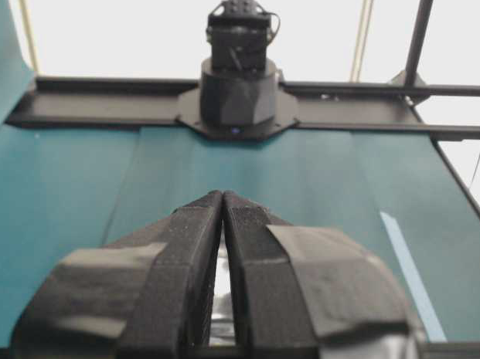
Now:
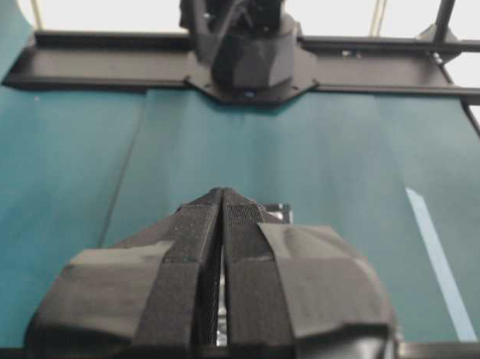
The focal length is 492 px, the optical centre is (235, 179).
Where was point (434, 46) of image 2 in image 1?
[404, 90]
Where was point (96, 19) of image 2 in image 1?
[90, 70]
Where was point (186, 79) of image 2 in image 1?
[177, 118]
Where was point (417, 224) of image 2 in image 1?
[390, 242]
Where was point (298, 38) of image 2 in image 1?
[280, 83]
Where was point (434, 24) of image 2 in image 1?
[403, 70]
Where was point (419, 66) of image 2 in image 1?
[391, 108]
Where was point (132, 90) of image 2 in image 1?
[126, 128]
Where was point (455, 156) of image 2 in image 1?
[425, 184]
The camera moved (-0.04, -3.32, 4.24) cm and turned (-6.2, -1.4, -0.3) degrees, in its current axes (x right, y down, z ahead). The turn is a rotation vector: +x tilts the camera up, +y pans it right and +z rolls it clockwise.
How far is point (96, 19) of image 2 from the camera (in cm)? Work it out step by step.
Same point in image 1: (90, 70)
Lens distortion: small
With the camera's turn undone = (90, 70) rotated by (6.2, 1.4, 0.3) degrees = (99, 13)
Shift in y = 13 - 19 = -6 px, too small to triangulate
Depth ≈ 134.4 cm
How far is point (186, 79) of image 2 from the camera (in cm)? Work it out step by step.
Same point in image 1: (177, 118)
Lens distortion: small
With the camera's turn undone = (177, 118) rotated by (6.2, 1.4, 0.3) degrees = (189, 63)
Shift in y = 63 - 79 = -16 px
Pixels from centre = 63 - 179 = -116 px
Depth = (focal length · move down - pixels from centre · move ahead) / shift = (492 · (-3.32) - (-116) · 4.24) / (-16) = (-1633.44 - (-491.84)) / (-16) = -1141.6 / (-16) = 71.3 cm
